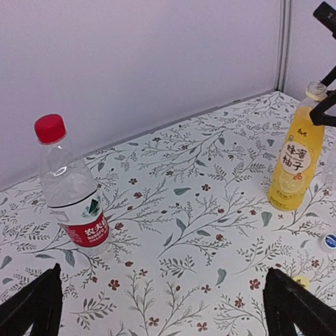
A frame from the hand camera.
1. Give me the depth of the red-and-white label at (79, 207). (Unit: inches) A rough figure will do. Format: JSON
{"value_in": 11}
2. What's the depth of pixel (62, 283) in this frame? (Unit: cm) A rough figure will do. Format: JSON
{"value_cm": 31}
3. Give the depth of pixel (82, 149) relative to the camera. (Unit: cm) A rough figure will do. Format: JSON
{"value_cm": 56}
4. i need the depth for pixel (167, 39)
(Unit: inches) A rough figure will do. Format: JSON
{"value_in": 20}
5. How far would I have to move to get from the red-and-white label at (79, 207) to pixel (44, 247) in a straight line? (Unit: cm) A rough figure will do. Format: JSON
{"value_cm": 16}
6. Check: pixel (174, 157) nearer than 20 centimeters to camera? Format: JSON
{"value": false}
